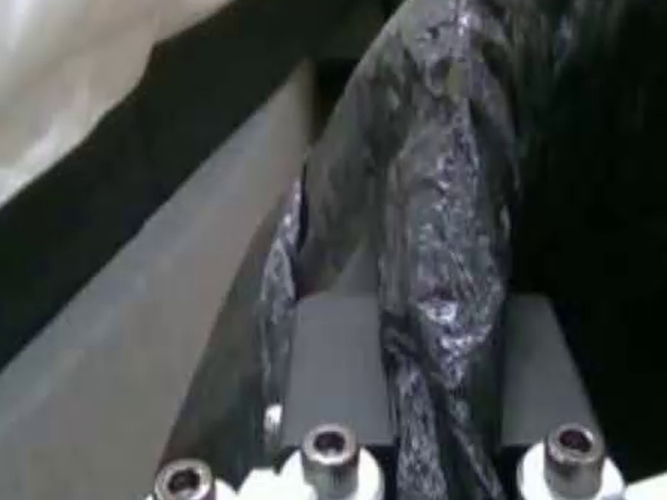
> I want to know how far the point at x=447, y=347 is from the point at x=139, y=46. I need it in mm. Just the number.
492
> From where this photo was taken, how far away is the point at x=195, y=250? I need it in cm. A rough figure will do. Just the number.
66
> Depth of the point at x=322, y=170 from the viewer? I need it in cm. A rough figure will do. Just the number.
15
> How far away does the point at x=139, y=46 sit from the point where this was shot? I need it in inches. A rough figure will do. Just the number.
22
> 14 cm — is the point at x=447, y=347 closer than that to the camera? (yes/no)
Yes.
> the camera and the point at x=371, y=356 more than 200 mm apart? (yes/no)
No.
